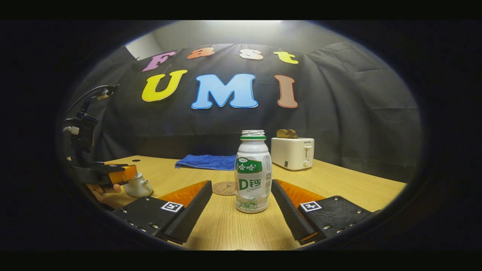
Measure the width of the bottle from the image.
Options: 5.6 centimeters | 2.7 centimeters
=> 5.6 centimeters
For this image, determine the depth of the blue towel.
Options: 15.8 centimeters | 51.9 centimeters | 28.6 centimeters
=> 51.9 centimeters
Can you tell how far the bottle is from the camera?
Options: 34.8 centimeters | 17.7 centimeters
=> 17.7 centimeters
